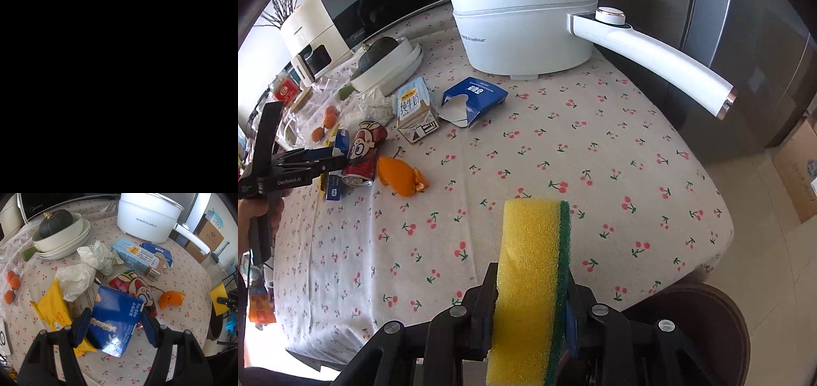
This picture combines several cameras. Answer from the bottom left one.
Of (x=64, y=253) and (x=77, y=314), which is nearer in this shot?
(x=77, y=314)

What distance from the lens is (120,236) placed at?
27.0cm

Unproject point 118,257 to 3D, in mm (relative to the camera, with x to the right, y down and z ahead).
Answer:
(6, -59, 183)

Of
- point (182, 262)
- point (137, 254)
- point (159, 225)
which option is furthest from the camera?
point (182, 262)

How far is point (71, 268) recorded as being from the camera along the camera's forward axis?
0.449ft

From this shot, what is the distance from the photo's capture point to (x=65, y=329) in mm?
68

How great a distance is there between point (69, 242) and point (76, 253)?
46 millimetres

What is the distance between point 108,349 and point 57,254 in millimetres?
211

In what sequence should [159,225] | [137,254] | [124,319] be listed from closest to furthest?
[124,319] < [137,254] < [159,225]

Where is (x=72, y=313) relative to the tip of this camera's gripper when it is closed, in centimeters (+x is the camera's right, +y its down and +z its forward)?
(-7.0, 1.0, 0.6)

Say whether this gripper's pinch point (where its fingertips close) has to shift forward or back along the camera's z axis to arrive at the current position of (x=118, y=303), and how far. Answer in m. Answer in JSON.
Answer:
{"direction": "back", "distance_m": 0.030}

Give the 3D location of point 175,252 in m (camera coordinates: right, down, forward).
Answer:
(0.236, -0.130, 0.280)

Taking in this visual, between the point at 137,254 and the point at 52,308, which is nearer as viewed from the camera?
the point at 52,308

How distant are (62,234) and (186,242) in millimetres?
582

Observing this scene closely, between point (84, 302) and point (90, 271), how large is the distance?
5.3 cm

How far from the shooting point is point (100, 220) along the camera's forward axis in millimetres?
299

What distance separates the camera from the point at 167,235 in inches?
10.04

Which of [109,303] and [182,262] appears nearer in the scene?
[109,303]

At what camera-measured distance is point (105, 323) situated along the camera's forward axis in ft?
0.338

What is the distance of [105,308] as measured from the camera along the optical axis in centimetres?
10.3

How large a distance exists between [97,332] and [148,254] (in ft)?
0.583

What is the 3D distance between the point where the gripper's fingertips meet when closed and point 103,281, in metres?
0.074

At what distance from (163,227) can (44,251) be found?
0.340 m

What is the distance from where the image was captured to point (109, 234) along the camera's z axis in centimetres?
26.7

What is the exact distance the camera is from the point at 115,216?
33.1 cm

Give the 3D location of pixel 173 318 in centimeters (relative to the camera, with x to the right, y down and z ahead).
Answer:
(12.2, 6.8, 15.4)

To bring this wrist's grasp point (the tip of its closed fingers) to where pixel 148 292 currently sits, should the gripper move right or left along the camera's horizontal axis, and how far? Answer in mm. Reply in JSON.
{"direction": "right", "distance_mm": 51}
